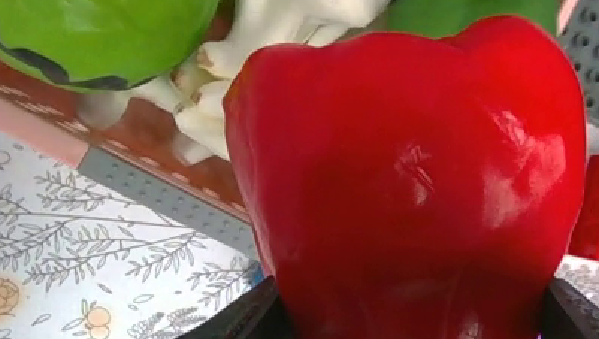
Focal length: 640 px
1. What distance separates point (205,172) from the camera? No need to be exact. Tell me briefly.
270 mm.
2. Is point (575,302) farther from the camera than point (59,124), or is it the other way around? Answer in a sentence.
My answer is point (59,124).
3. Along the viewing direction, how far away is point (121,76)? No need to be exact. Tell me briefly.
Looks like 212 mm.
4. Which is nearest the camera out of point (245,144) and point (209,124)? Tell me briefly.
point (245,144)
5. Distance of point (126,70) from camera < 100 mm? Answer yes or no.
No.
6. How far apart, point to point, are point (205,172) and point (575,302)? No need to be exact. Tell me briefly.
Roughly 181 mm.
